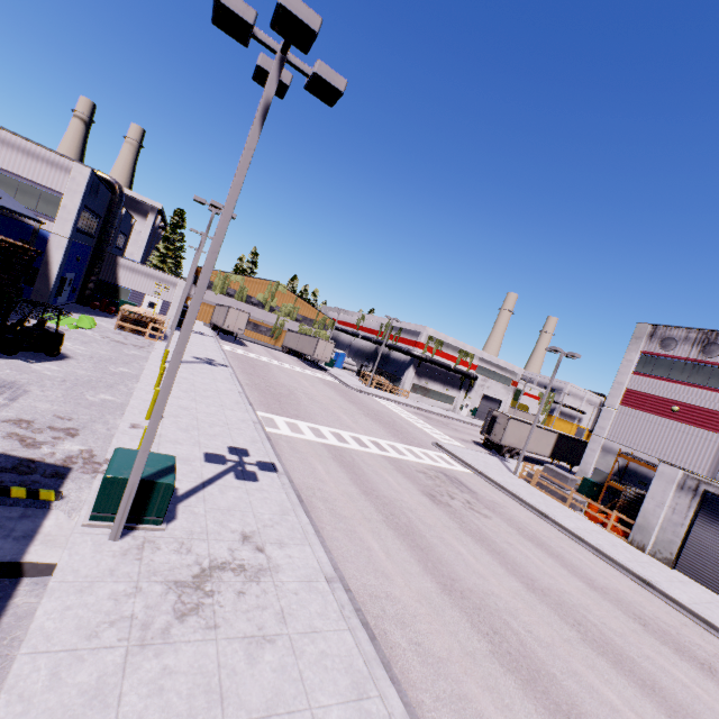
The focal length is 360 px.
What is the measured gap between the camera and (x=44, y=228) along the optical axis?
2425cm

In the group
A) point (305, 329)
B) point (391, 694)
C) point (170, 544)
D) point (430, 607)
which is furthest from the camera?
point (305, 329)

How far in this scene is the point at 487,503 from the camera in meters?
18.6

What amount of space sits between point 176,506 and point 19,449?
4184mm

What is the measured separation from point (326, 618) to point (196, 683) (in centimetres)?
262

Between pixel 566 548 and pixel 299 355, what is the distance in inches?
1922

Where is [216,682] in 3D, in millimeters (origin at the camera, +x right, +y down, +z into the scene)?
(-2045, 4612, 5133)

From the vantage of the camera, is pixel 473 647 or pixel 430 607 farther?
pixel 430 607

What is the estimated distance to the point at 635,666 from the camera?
9.56 meters

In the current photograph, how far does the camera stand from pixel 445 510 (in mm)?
15586

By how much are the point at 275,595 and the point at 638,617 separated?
43.2 ft

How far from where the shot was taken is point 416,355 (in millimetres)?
52156

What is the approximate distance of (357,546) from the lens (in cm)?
1037

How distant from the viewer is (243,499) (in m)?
10.1

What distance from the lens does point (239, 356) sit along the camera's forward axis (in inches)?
1426

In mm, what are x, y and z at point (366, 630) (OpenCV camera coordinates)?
(149, 5533, 7332)

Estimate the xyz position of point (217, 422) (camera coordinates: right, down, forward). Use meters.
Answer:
(-5.99, 2.68, 15.16)

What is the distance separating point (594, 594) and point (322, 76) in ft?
57.6

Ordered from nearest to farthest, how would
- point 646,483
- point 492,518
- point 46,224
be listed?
point 492,518
point 46,224
point 646,483

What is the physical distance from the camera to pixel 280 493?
1118 centimetres

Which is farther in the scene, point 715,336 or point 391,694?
point 715,336

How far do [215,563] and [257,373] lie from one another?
24384mm

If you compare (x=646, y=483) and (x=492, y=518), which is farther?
(x=646, y=483)
